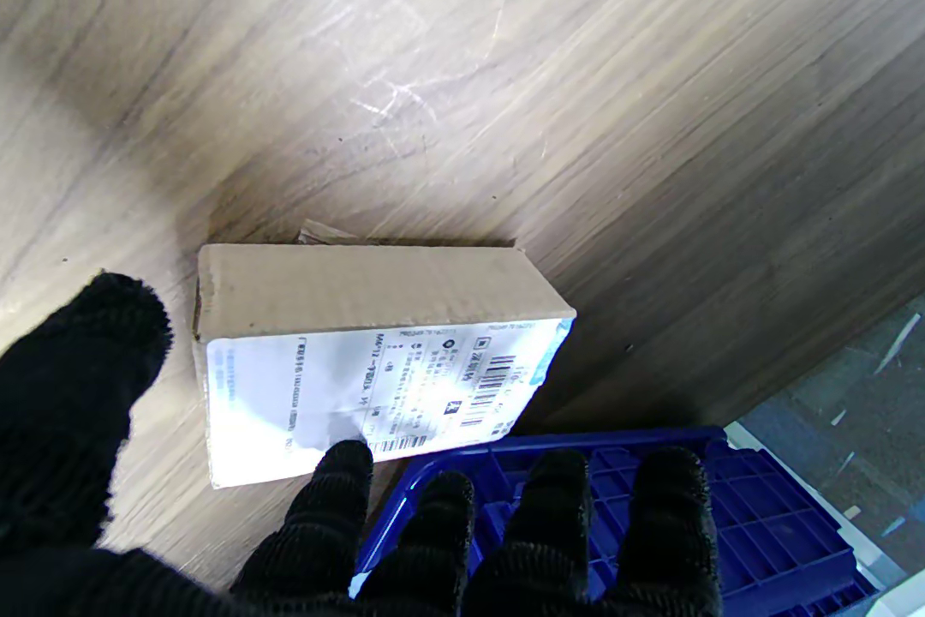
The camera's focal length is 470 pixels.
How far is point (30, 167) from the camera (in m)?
0.126
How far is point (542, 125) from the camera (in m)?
0.165
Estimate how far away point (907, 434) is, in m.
0.359
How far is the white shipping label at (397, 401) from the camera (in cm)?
16.5
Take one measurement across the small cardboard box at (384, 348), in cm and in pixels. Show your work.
Actual size ~ 7.8 cm
Endpoints: (384, 247), (384, 459)
Size in pixels = 459 - 247 = 212 px
